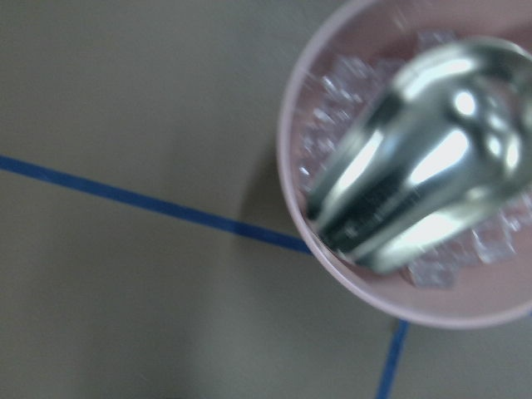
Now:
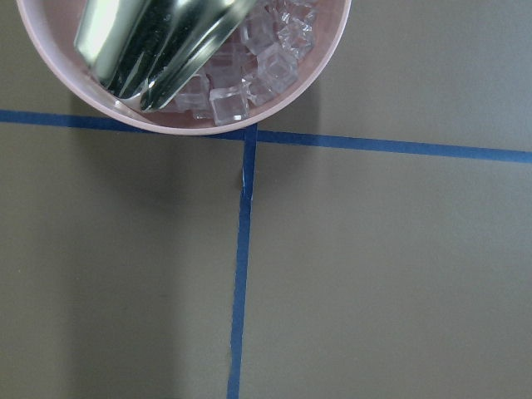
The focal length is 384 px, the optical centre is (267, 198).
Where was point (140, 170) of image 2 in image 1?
[295, 293]
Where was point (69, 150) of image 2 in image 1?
[227, 258]
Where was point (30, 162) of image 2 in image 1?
[185, 263]
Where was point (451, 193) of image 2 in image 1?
out of view
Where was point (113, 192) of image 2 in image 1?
[263, 311]
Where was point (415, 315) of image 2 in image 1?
out of view
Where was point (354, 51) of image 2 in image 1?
out of view
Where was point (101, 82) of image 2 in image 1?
[318, 228]
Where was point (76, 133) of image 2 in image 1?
[238, 241]
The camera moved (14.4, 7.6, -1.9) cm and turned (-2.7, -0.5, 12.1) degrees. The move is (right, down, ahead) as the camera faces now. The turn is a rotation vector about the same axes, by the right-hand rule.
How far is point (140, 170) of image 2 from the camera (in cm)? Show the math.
Same point in image 1: (295, 293)
Lens distortion: small
With the camera's turn undone = (295, 293) rotated by (2.7, 0.5, -12.1) degrees = (315, 266)
Disparity in x = 315 − 140 = 175 px
Pixels from centre = 315 − 267 = 48 px
Depth = (focal length × move right − pixels from centre × move ahead) / disparity = (384 × 14.4 − 48 × (-1.9)) / 175 = (5529.6 − (-91.2)) / 175 = 5620.8 / 175 = 32.1 cm
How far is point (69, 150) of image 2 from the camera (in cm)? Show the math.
Same point in image 1: (227, 258)
Lens distortion: small
With the camera's turn undone = (227, 258) rotated by (2.7, 0.5, -12.1) degrees = (242, 246)
Disparity in x = 242 − 69 = 173 px
Pixels from centre = 242 − 267 = -25 px
Depth = (focal length × move right − pixels from centre × move ahead) / disparity = (384 × 14.4 − (-25) × (-1.9)) / 173 = (5529.6 − 47.5) / 173 = 5482.1 / 173 = 31.7 cm
